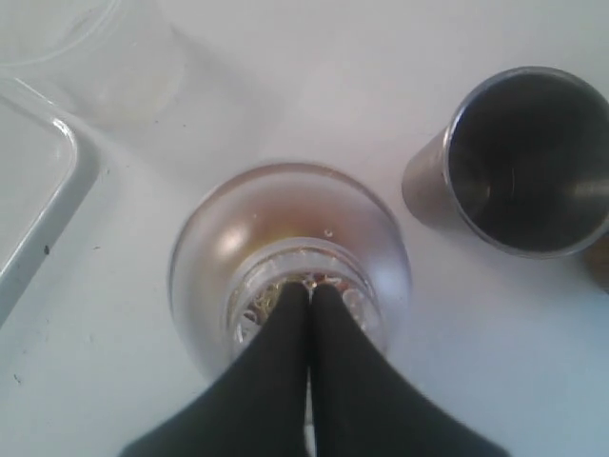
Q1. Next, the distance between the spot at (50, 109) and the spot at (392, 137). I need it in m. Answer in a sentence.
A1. In the real scene, the spot at (50, 109) and the spot at (392, 137) are separated by 0.236 m, point to point.

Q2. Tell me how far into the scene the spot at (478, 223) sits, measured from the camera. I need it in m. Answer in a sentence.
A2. The spot at (478, 223) lies at roughly 0.313 m from the camera.

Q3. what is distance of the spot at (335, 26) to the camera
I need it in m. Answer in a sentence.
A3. The camera sees the spot at (335, 26) at a depth of 0.340 m.

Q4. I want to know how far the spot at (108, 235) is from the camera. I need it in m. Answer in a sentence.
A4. The distance from the camera to the spot at (108, 235) is 0.320 m.

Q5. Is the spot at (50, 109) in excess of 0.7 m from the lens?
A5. no

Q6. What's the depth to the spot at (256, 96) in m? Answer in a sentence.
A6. The camera is separated from the spot at (256, 96) by 0.332 m.

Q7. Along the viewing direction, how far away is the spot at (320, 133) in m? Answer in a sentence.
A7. The photo places the spot at (320, 133) at a depth of 0.332 m.

